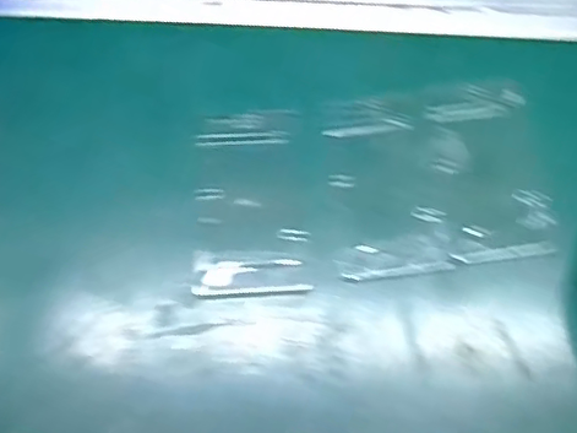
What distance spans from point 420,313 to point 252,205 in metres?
0.14

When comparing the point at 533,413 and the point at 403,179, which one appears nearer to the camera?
the point at 533,413

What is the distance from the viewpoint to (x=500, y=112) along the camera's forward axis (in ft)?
1.59

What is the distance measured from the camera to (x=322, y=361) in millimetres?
455

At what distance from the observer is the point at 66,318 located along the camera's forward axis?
1.515ft

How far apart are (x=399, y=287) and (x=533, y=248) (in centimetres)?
9.7

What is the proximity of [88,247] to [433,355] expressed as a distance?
24.0 centimetres

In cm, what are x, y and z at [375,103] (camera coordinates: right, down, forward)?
(6.3, -8.1, 49.1)

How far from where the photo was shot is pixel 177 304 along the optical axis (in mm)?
466

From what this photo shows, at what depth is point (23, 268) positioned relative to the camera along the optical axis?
0.47 m

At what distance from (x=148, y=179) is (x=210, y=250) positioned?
2.66 inches

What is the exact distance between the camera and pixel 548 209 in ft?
1.55

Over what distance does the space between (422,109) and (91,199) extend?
24.1 centimetres

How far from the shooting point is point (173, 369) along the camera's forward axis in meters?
0.46

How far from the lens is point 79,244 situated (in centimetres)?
47.5

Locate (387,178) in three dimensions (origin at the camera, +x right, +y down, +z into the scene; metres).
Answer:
(0.071, -0.027, 0.484)

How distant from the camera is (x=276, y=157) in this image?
1.588 feet

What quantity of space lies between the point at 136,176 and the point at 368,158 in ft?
0.53

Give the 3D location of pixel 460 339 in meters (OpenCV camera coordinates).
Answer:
(0.113, 0.081, 0.453)
